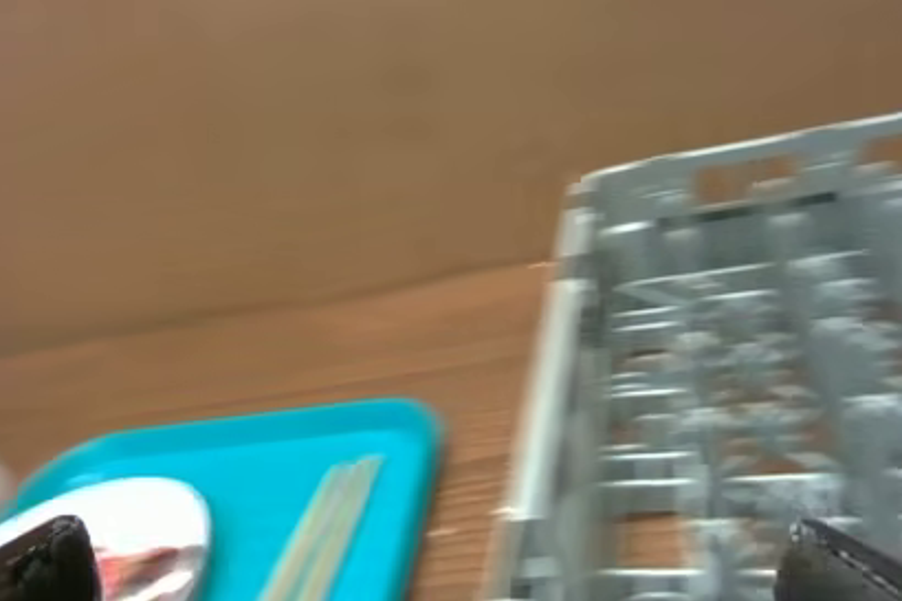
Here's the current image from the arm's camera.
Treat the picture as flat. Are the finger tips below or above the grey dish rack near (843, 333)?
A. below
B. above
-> A
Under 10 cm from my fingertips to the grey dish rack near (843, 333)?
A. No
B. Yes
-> A
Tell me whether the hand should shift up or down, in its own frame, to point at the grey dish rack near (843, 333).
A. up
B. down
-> B
